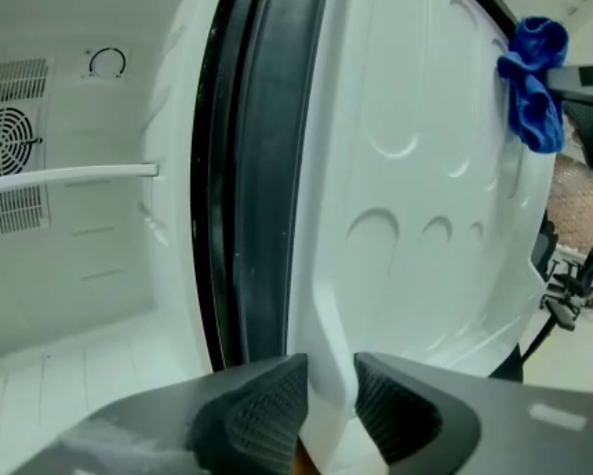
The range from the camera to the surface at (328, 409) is nine centimetres.
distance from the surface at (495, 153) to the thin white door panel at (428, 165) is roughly ten centimetres
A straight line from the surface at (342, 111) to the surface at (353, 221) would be six centimetres long.
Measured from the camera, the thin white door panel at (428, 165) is eleven centimetres away.
